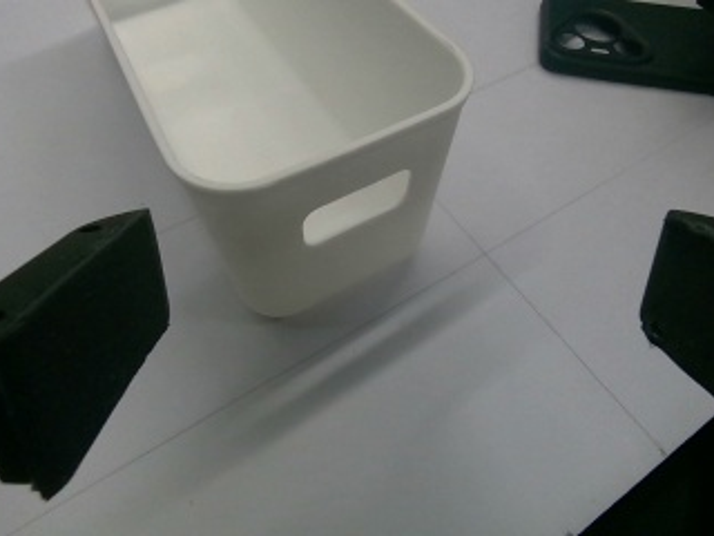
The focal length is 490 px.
how far is the spot at pixel (485, 465) from the white bin @ (291, 144) in real life
[mm] Reply in plain English.
Answer: The actual distance between the white bin @ (291, 144) and the spot at pixel (485, 465) is close to 184 mm.
By how much does the camera's distance to the spot at pixel (50, 36) exceed its distance to the white bin @ (291, 144) (mm)? Reply in plain English.
Answer: Measured from the camera, the spot at pixel (50, 36) sits behind the white bin @ (291, 144) by 54 mm.
Work out how far the spot at pixel (485, 465) is from the camera's viewpoint. [mm] Reply in plain English.
Answer: The depth of the spot at pixel (485, 465) is 178 mm.
Depth check: is the spot at pixel (271, 68) in front of the spot at pixel (56, 414) from the camera's point of view?
Answer: No
Where along the depth axis is the spot at pixel (30, 121), counting from the camera (mm)? Reply in plain English.
Answer: The distance between the camera and the spot at pixel (30, 121) comes out to 276 mm.
Tell me how far it is between the spot at pixel (50, 36) and the spot at pixel (56, 414). [mm] Reply in plain English.
Answer: The real-world distance between the spot at pixel (50, 36) and the spot at pixel (56, 414) is approximately 342 mm.
what is distance of the spot at pixel (199, 148) to the camera
[mm] Reply in plain English.
Answer: The spot at pixel (199, 148) sits 261 mm from the camera.
depth from camera for the spot at pixel (507, 463)
[mm] Reply in plain English.
Answer: Along the camera's viewing axis, the spot at pixel (507, 463) is 178 mm out.
